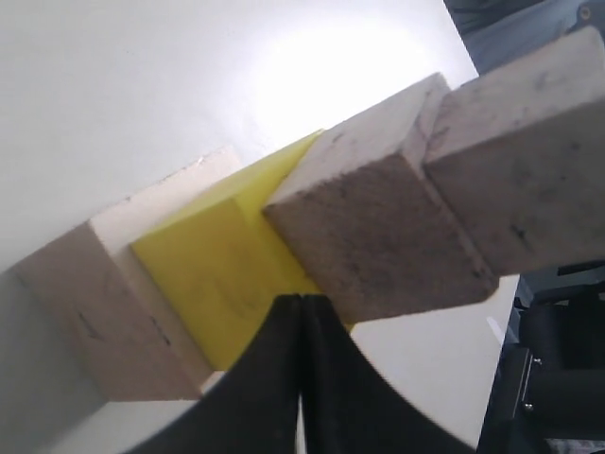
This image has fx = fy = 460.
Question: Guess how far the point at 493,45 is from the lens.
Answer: 2.003 meters

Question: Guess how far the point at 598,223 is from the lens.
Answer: 0.100 meters

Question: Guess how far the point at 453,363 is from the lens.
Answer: 0.477 meters

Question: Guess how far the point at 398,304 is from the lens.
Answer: 0.133 meters

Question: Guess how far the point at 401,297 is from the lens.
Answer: 0.131 meters

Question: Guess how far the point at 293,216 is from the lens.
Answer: 0.132 meters

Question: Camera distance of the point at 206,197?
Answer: 0.174 meters

